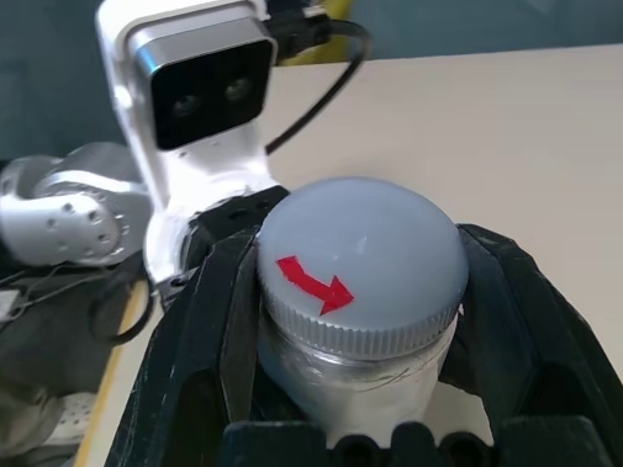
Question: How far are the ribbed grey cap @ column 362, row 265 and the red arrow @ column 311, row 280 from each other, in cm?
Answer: 1.2 centimeters.

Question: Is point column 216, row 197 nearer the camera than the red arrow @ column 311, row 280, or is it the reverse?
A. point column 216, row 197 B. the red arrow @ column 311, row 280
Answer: B

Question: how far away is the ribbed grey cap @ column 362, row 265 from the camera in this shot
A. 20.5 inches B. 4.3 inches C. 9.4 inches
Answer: B

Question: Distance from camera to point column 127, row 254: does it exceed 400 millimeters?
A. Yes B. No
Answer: B

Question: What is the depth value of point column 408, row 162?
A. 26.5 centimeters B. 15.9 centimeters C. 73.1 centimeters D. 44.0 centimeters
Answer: D

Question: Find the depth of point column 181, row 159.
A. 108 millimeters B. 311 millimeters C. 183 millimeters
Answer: C

